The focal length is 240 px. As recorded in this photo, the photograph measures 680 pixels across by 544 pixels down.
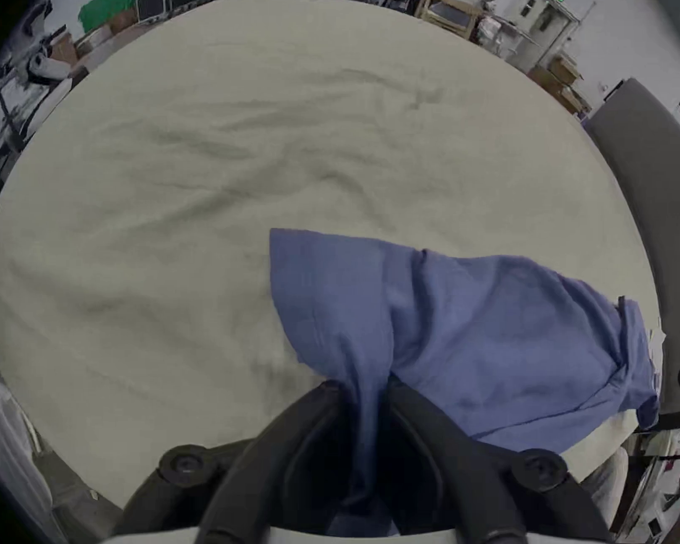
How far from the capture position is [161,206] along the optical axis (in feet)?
0.520

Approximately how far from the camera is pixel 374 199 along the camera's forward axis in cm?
18.6

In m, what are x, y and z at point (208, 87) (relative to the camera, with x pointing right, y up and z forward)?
(-0.175, 0.232, 0.215)

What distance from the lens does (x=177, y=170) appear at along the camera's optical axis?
0.171m

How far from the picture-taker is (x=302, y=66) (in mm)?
251

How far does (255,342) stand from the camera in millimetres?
151

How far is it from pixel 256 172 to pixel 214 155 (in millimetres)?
49

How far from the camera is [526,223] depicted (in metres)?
0.216

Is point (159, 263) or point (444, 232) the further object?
point (444, 232)

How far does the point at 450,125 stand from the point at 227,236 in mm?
294

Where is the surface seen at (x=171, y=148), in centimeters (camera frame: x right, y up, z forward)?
(-16.8, 11.8, 17.7)

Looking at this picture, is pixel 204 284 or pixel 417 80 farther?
pixel 417 80

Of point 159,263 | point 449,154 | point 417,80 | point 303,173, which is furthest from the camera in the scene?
point 417,80

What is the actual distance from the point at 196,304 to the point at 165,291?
0.091ft

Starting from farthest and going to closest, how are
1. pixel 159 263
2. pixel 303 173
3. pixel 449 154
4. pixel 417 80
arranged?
pixel 417 80 → pixel 449 154 → pixel 303 173 → pixel 159 263

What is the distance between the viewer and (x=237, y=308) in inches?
6.03

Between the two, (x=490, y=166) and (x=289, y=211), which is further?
(x=490, y=166)

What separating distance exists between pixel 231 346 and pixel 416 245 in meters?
0.153

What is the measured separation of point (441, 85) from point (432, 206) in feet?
0.975

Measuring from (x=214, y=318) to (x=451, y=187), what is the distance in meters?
0.235

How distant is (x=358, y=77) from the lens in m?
0.257

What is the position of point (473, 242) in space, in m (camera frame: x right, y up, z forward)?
(0.119, 0.027, 0.190)

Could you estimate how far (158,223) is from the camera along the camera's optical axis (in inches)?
6.08
